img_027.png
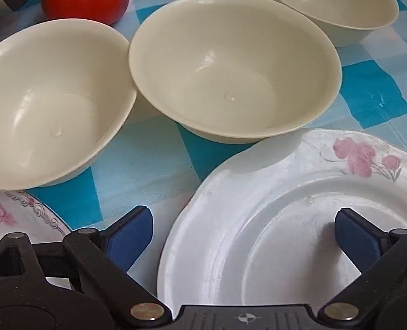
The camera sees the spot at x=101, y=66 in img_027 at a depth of 0.184 meters.
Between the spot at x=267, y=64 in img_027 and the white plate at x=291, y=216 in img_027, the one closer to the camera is the white plate at x=291, y=216 in img_027.
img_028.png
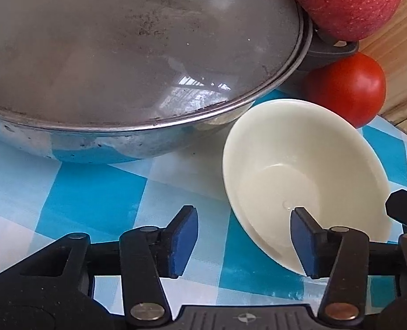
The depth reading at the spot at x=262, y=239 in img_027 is 0.161 meters.
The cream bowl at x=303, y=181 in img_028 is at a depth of 0.208 meters.
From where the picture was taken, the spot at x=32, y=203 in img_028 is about 0.180 meters away.
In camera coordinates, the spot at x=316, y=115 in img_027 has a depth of 0.151 meters.
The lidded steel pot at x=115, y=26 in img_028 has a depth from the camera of 0.135 meters.
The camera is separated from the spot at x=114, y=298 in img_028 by 0.169 meters.
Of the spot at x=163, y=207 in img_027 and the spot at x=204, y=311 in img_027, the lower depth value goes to the spot at x=204, y=311 in img_027.
